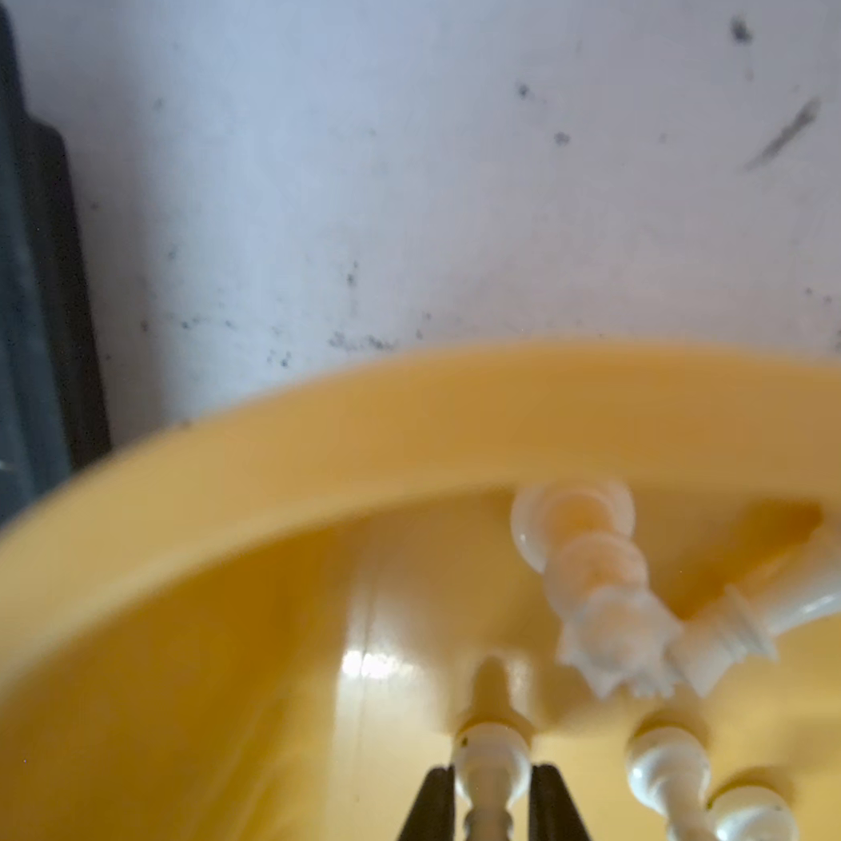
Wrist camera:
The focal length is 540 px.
- Do I correct left or right to get aligned with the white pawn located at [668, 759]? Tell me briefly.
- The white pawn located at [668, 759] lies to the gripper's right.
